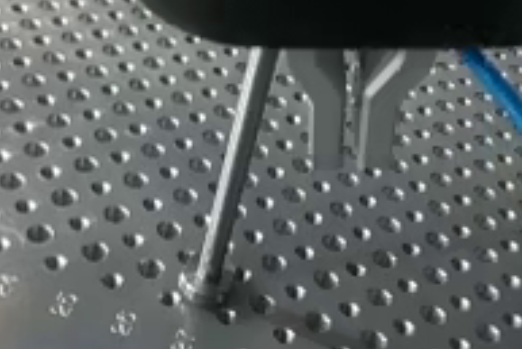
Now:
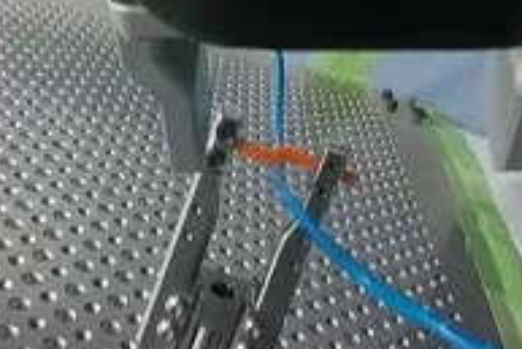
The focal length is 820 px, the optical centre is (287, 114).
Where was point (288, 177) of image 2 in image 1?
out of view
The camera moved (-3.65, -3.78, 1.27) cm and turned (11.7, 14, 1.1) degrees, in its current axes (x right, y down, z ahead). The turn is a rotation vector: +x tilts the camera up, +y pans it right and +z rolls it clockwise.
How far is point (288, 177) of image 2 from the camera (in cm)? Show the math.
Match in image 1: out of view, so can't triangulate
Depth by eye: about 58.0 cm
